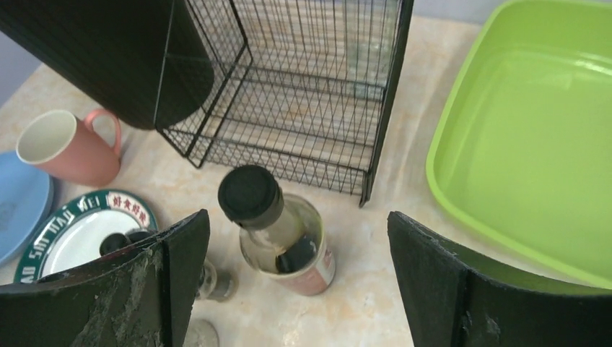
Question: For a robot that picked up the lime-green tray at x=519, y=157, which way would it carry it to reach the bottle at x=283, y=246, left or right in the frame?
Answer: Left

Question: To reach the lime-green tray at x=519, y=157 in this image, which way should the bottle go vertically?
Answer: Up

Question: In this wrist-camera image, is the lime-green tray at x=519, y=157 closer to the camera than the bottle or farther from it?
Answer: Farther

